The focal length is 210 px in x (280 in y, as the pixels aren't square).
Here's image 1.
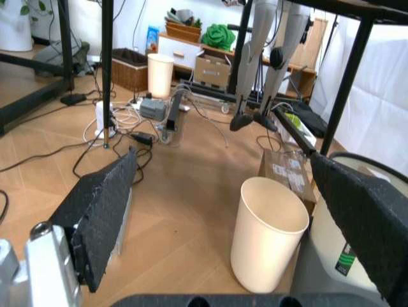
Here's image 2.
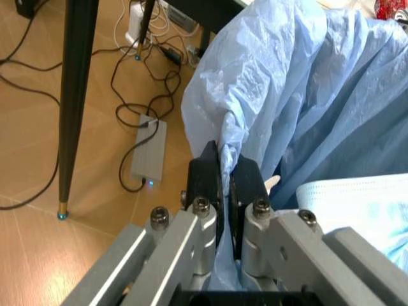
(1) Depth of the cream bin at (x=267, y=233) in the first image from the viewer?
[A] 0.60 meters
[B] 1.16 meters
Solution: [A]
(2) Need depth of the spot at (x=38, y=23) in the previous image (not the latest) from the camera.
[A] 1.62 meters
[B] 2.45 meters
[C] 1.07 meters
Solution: [B]
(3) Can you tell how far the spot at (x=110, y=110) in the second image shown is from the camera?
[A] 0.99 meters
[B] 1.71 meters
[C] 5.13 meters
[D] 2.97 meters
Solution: [A]
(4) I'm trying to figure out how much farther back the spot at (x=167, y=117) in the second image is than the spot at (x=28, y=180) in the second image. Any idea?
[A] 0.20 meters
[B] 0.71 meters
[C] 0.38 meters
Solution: [C]
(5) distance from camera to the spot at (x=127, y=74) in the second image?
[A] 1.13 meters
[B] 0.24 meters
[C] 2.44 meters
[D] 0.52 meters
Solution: [A]
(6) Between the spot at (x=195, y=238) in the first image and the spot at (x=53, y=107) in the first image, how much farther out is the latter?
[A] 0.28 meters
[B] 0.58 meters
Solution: [B]
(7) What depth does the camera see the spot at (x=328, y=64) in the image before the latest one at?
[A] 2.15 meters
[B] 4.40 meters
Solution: [A]
